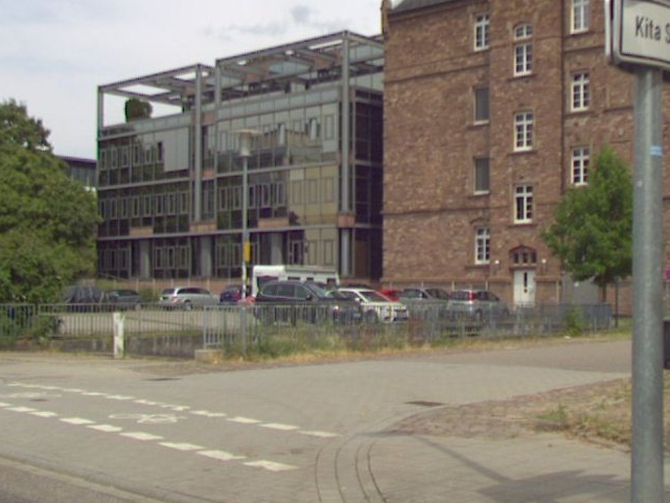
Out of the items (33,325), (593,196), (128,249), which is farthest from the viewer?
(128,249)

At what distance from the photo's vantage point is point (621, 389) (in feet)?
51.5

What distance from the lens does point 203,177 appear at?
7369 cm

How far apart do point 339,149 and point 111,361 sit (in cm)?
4266

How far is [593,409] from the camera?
1277 centimetres

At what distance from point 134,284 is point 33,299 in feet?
170

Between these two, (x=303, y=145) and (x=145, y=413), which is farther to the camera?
(x=303, y=145)

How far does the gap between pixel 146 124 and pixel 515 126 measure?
31865mm

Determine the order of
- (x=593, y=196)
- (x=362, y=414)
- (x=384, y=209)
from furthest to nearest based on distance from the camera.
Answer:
(x=384, y=209)
(x=593, y=196)
(x=362, y=414)

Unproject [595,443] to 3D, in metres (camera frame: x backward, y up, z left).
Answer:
(-10.06, -1.80, -2.51)

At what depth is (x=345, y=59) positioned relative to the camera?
6455cm

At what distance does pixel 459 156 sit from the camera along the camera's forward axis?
192 ft

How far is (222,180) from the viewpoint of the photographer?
70.9 meters

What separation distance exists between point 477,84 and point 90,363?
129 feet

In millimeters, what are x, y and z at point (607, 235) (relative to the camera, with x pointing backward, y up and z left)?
(-44526, 649, -11633)

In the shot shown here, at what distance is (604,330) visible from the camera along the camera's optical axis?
117ft

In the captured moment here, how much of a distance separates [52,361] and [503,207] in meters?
36.2

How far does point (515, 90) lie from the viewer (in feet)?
182

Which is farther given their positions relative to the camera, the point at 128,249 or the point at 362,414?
the point at 128,249

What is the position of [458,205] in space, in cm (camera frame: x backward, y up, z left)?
(-5824, 248, -691)

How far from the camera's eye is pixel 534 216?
54299 millimetres

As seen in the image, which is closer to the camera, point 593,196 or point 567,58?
point 593,196

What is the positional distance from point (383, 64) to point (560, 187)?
561 inches
